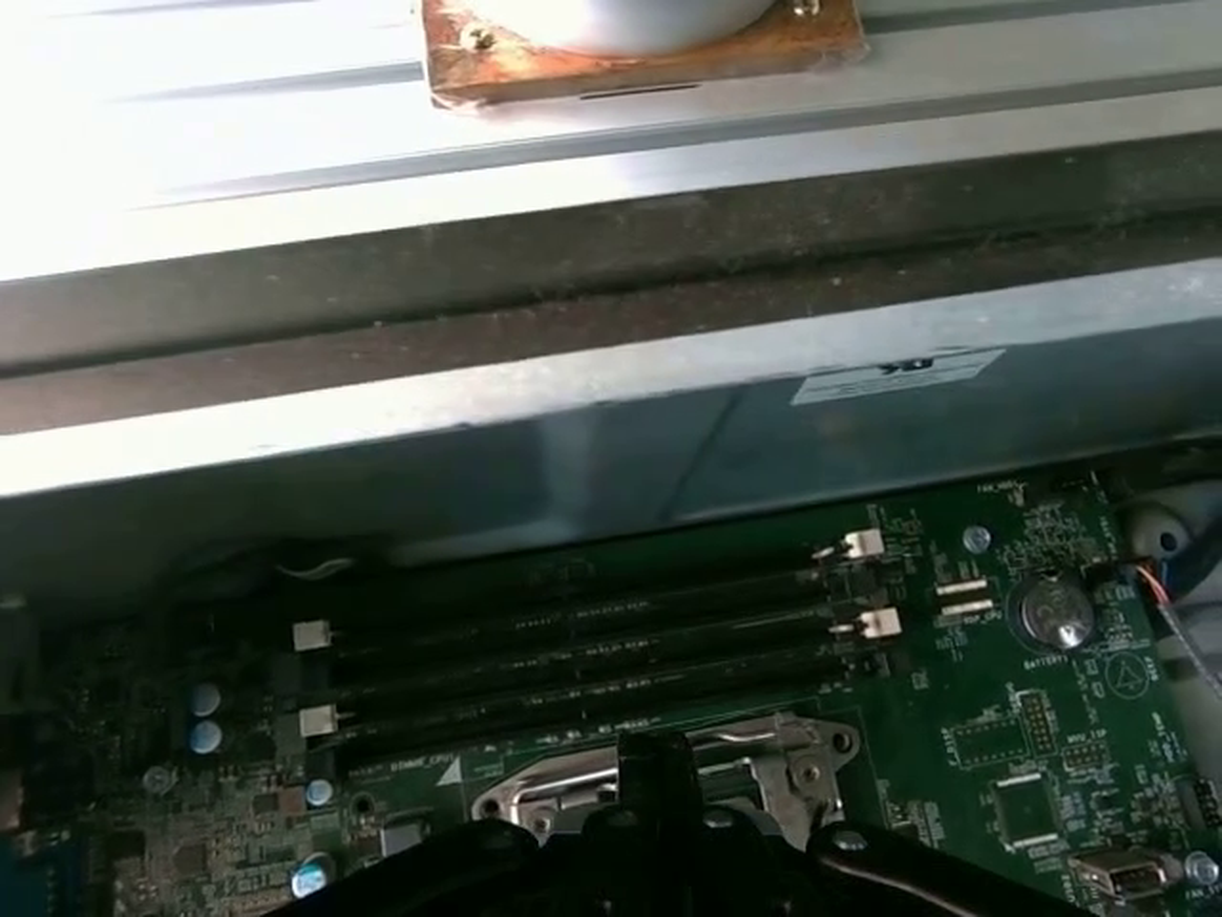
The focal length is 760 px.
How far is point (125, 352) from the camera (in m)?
0.063
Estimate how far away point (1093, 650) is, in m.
0.210
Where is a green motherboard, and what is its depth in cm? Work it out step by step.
Location: (957, 631)
Opposite edges: (48, 695), (1171, 695)
Size in pixels = 1171 - 48 = 1123 px
Physical size: about 30.3 cm
Distance from the camera = focal length * physical size / size in pixels = 760 * 30.3 / 1123 = 20.5 cm
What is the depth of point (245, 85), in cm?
26.3
